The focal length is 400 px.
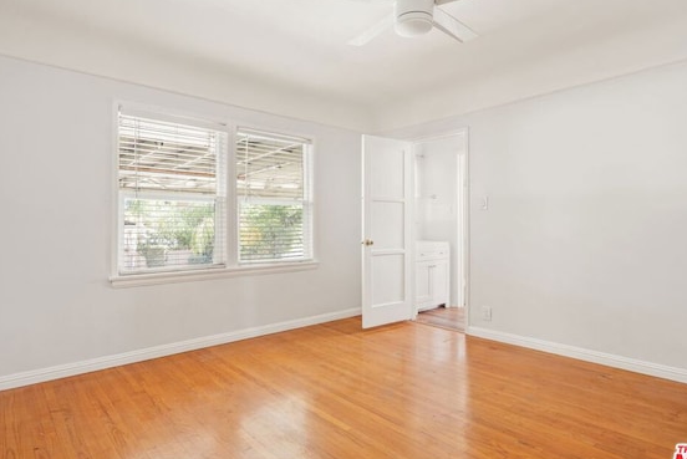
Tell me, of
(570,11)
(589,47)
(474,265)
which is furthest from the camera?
(474,265)

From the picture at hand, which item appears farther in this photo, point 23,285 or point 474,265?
point 474,265

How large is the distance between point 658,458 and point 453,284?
3.81 metres

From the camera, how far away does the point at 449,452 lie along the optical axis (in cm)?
201

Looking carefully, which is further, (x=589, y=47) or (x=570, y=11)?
(x=589, y=47)

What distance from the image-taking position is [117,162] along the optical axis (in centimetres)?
316

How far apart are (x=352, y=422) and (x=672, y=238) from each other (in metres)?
2.65

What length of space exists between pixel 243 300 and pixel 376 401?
1881 millimetres

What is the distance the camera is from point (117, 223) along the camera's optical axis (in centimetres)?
318

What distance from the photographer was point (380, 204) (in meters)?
4.50

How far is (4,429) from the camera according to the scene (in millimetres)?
2194

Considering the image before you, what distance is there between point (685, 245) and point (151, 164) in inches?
165

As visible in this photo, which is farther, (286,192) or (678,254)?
(286,192)

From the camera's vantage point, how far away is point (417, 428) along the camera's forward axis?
2.24 metres

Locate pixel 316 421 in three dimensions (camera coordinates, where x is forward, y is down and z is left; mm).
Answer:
(2321, 1111, 158)

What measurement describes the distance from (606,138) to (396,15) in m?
2.16

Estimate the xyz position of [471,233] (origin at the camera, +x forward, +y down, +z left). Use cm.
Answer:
(416, 4, -132)

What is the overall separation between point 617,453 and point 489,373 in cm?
108

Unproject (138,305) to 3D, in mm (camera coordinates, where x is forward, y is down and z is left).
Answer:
(3301, 637, 1725)

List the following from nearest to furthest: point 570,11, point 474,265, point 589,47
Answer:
point 570,11, point 589,47, point 474,265

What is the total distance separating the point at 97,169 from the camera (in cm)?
307

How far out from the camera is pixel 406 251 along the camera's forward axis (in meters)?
4.71

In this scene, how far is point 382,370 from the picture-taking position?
10.3ft
